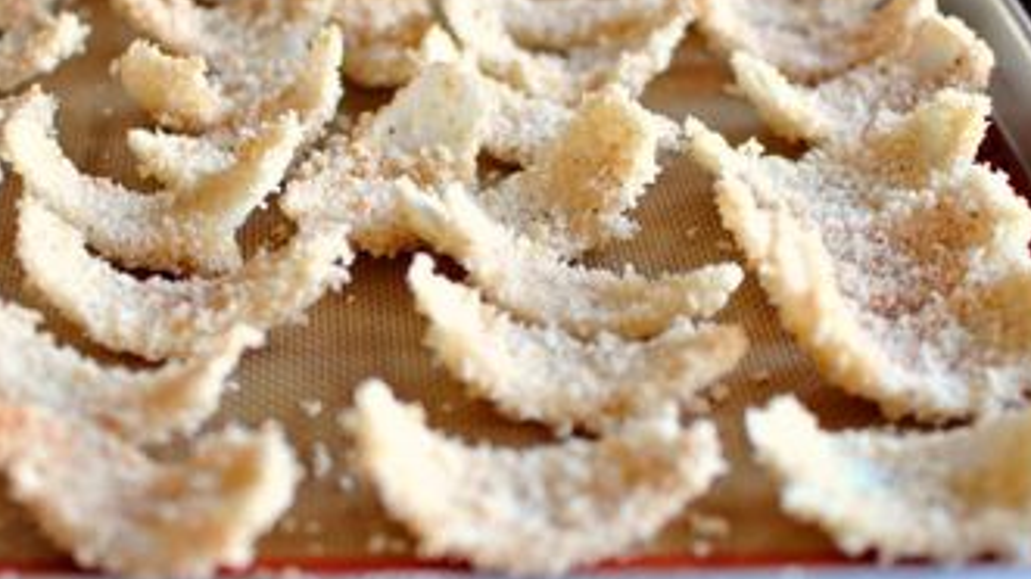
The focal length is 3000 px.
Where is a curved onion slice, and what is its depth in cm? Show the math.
Pixel: (531, 487)
Edge pixels: (365, 474), (699, 493)
Span in the image = sqrt((699 - 365)^2 + (493 - 474)^2) = 335 px
Actual span: about 7.0 cm
Distance = focal length * actual span / span in the image = 3000 * 7.0 / 335 = 62.7 cm
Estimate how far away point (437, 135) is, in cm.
75.9
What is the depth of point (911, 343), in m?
0.683
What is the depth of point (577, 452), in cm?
64.6
